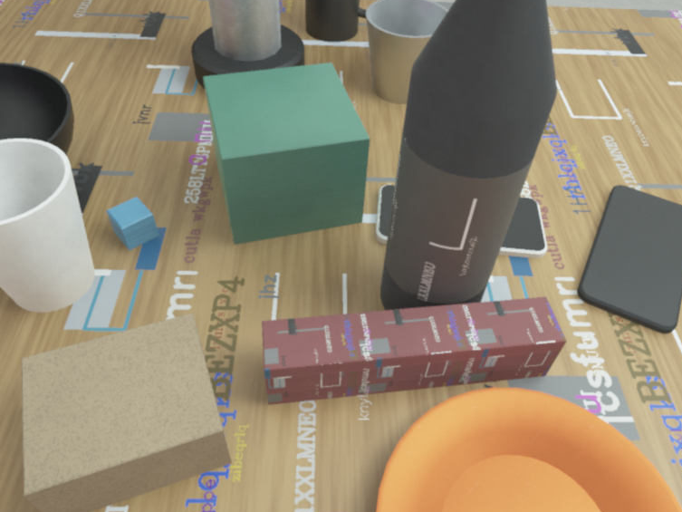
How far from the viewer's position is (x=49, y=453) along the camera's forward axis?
0.298 m

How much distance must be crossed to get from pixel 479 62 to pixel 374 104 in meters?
0.350

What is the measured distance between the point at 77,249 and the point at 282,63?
0.297 m

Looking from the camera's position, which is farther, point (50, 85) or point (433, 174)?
point (50, 85)

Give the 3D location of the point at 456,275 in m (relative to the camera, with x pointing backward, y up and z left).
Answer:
(-0.359, -0.012, -0.073)

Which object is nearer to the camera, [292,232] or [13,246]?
[13,246]

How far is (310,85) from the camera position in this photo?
46.2cm

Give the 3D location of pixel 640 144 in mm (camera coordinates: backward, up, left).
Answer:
(-575, 113, -305)

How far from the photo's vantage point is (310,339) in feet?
1.156

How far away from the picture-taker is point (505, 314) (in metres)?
0.370

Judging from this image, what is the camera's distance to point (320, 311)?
0.423 meters

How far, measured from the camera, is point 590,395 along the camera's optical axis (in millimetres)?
384

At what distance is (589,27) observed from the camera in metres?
0.740

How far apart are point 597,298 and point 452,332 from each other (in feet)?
0.471

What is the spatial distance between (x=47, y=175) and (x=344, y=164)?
0.211m

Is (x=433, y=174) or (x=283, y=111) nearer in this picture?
(x=433, y=174)

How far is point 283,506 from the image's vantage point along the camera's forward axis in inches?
12.98
